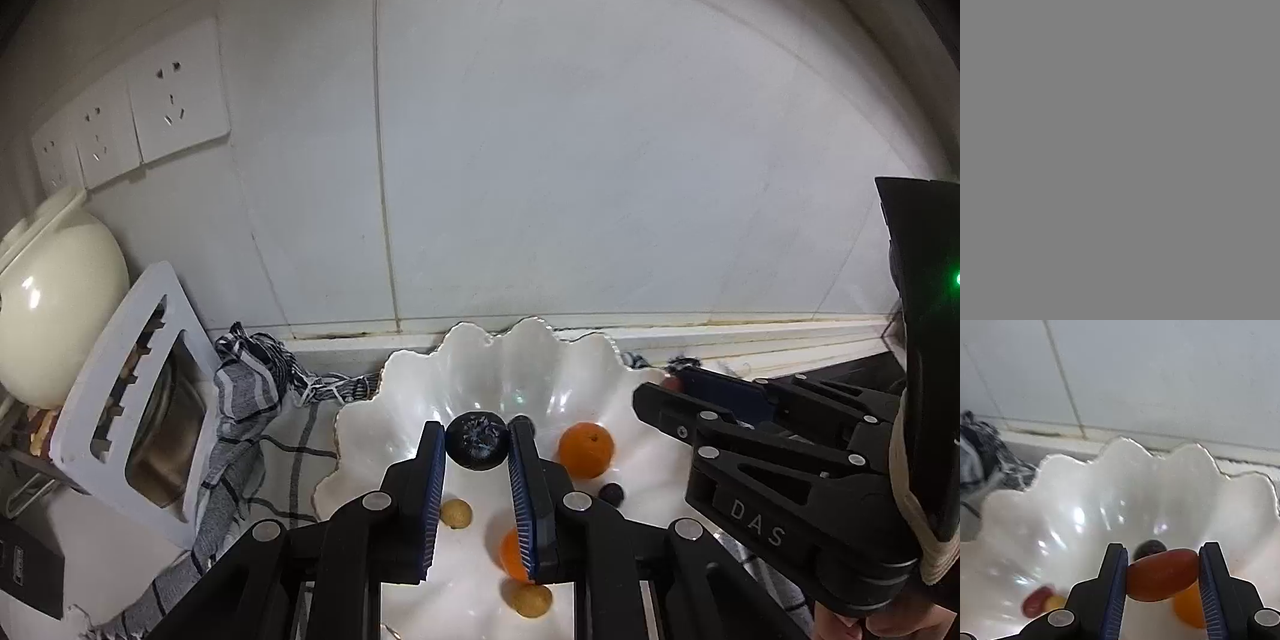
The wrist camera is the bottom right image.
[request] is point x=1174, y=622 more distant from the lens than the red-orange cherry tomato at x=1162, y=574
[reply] Yep.
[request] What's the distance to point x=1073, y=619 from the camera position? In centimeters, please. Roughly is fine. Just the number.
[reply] 8
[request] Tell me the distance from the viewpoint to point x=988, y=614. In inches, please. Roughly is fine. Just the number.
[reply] 10
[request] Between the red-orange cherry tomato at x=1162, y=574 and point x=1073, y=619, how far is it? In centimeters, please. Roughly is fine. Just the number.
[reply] 4
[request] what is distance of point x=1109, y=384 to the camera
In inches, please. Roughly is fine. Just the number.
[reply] 11
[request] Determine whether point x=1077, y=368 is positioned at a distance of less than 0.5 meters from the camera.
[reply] Yep.
